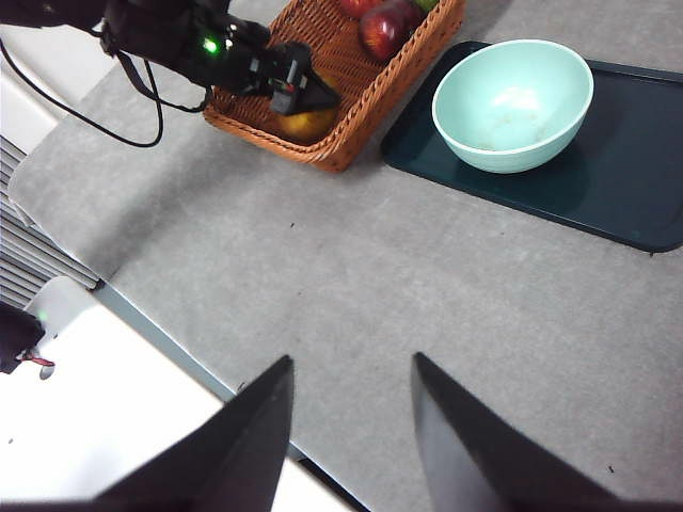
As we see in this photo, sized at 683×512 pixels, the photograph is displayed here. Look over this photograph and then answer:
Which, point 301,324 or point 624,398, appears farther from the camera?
point 301,324

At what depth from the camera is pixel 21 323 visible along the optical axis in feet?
1.613

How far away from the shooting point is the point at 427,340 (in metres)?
0.366

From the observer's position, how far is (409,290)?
1.284 ft

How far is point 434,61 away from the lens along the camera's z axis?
0.513m

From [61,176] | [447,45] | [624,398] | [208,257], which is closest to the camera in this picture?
[624,398]

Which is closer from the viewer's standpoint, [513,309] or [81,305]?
[513,309]

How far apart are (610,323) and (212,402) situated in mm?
313

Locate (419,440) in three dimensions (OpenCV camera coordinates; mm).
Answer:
(16, 43, 110)

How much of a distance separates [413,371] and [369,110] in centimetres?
35.7

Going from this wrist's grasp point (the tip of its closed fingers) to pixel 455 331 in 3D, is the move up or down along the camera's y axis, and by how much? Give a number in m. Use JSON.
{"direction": "down", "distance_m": 0.028}

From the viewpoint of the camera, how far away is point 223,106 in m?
0.523

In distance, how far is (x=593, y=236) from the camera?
0.362 metres

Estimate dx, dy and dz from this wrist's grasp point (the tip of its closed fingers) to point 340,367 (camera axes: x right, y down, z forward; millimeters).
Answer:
(-8, 60, 256)

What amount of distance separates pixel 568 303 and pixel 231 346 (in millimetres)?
277

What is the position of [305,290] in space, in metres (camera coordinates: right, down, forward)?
(-0.039, 0.032, 0.426)

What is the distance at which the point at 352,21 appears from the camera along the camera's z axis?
58.0cm

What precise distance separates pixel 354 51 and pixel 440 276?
1.008ft

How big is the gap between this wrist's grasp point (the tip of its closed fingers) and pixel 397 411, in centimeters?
24.3

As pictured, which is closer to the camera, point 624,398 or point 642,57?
point 624,398

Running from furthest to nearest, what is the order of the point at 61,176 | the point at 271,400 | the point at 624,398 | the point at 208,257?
the point at 61,176
the point at 208,257
the point at 624,398
the point at 271,400

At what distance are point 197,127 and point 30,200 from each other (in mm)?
258

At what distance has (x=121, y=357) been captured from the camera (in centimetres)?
46.2

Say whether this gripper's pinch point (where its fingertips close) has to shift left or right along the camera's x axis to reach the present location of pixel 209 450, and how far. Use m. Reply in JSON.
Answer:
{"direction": "left", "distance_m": 0.024}

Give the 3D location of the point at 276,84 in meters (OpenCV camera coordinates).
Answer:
(-0.067, -0.154, 0.438)

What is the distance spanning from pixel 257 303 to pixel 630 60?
39.8 centimetres

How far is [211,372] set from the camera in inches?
16.48
